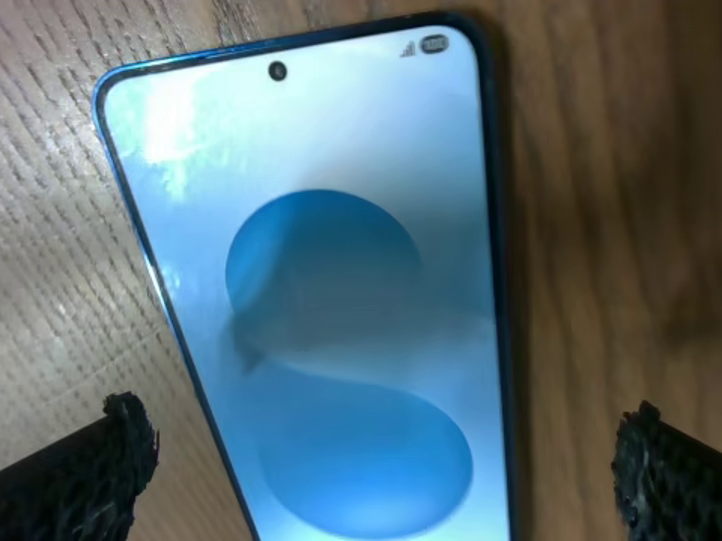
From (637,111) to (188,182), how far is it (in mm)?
96

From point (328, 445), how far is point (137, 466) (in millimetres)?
48

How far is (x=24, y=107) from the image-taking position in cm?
10.9

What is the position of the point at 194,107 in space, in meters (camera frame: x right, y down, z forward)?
(-0.033, -0.032, 0.098)

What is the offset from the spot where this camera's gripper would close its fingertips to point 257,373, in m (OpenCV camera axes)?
(-0.029, -0.008, 0.027)

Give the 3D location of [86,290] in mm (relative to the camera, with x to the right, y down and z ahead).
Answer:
(-69, 5, 126)

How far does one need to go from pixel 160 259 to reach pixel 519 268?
0.273ft

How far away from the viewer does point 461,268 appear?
107 millimetres

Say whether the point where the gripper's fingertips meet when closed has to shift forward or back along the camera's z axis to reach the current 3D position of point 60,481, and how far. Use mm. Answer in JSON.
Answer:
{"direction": "back", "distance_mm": 20}

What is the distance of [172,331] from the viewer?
0.121 m

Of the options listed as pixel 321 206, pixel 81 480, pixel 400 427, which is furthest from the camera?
pixel 400 427

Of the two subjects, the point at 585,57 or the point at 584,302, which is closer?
the point at 585,57

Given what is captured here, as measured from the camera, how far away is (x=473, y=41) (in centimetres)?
9.2

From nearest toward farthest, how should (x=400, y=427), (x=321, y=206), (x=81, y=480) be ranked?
(x=81, y=480) → (x=321, y=206) → (x=400, y=427)

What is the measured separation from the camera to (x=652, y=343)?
0.121 meters

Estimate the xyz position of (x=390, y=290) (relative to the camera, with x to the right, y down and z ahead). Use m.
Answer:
(0.007, 0.005, 0.110)

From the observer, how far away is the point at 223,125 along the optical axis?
0.327ft

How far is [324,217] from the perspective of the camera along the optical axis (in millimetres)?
105

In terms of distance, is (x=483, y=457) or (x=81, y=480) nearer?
(x=81, y=480)

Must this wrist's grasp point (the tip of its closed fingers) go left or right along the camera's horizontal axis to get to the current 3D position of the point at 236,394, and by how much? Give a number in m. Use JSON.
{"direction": "left", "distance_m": 0.035}

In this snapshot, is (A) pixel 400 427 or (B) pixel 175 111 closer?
(B) pixel 175 111

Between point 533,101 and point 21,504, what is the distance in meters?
0.111

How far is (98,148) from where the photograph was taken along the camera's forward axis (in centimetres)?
11.1

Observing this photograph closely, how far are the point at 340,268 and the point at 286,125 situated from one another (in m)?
0.032

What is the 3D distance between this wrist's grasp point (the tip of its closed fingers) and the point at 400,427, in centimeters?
3.2

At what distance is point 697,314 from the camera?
0.117 meters
